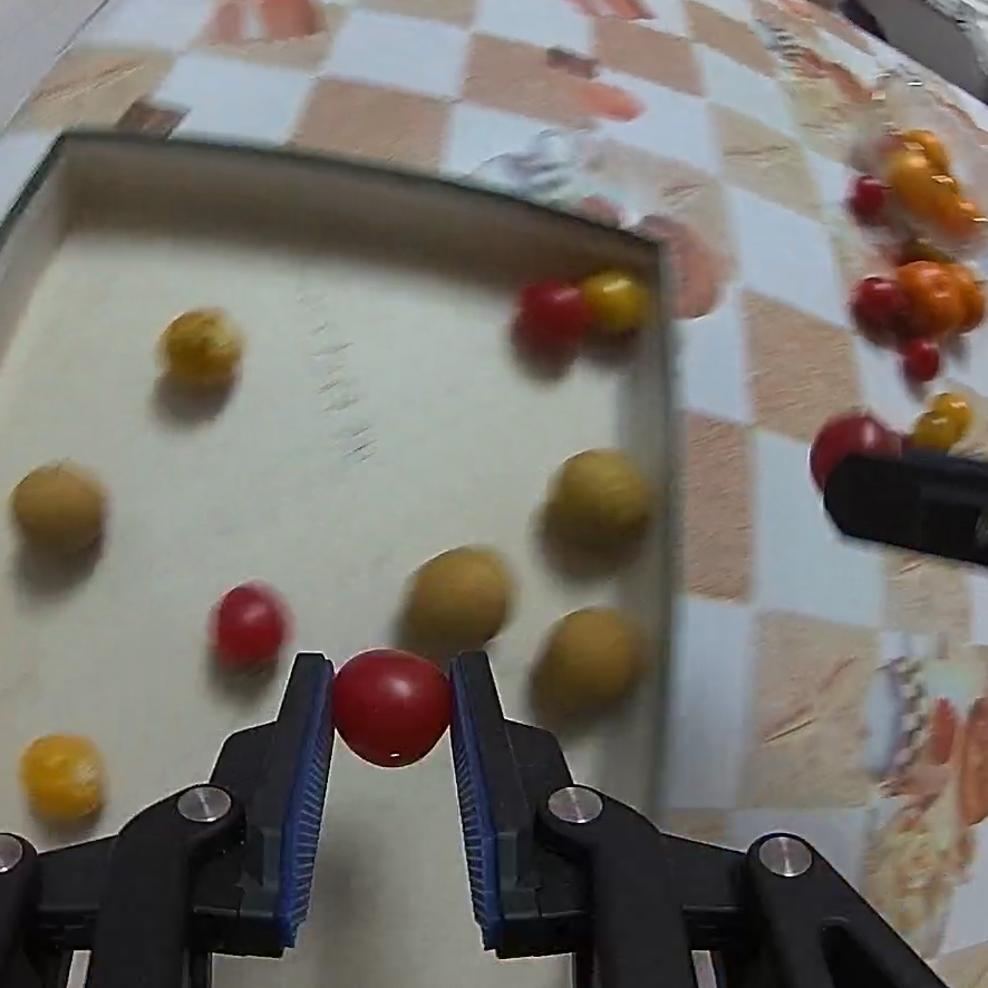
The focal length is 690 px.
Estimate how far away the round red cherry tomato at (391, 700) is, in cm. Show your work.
True span ≈ 2.1 cm
Edges: (391, 649), (391, 767)
Span in pixels = 767 − 649 = 118 px
Depth = focal length × true span / span in pixels = 690 × 2.1 / 118 = 12.3 cm
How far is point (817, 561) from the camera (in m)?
0.21
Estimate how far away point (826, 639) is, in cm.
20.0
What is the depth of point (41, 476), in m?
0.16
